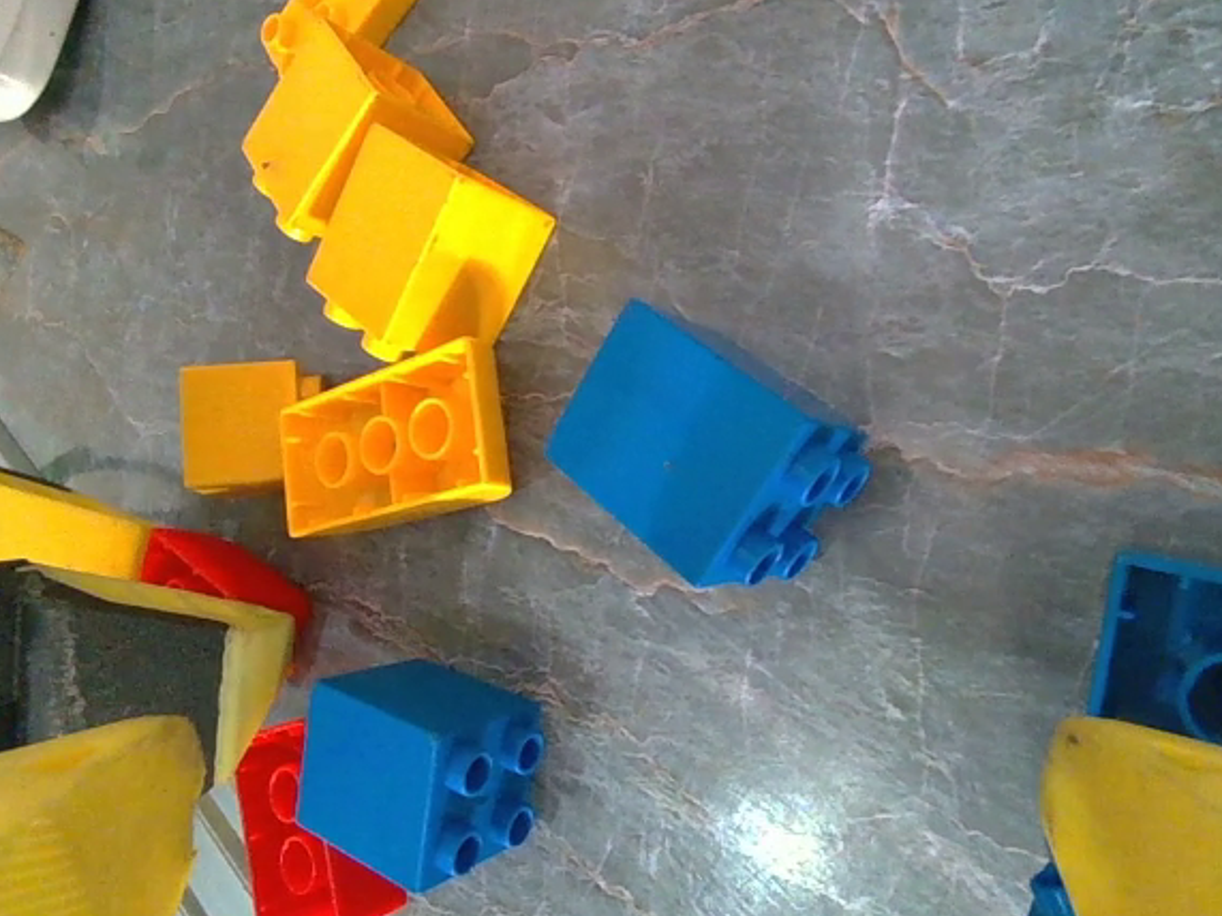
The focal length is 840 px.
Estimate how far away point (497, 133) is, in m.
0.201
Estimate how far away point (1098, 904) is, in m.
0.084
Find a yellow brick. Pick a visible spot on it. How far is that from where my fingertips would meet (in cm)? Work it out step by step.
Where the fingertips would meet: at (624, 759), depth ≈ 9.3 cm
Yellow brick: at (343, 86), depth ≈ 18.4 cm
Ahead = object depth - fingertip depth = 18.4 - 9.3 = 9.1 cm
Right of the fingertips ≈ -6.2 cm
Down from the fingertips ≈ -11.4 cm
Total distance = √(ahead² + right² + down²) = √(9.1² + (-6.2)² + (-11.4)²) = 15.8 cm
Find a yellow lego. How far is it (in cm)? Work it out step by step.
Pixel: (401, 446)
Edge pixels: (374, 372), (408, 518)
Size in the image = √((408 - 374)² + (518 - 372)²) = 150 px
Real size ≈ 3.3 cm
Distance = focal length × real size / size in the image = 840 × 3.3 / 150 = 18.5 cm
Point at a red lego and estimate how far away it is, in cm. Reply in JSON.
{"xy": [315, 895], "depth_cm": 18.9}
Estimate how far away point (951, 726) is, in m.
0.137
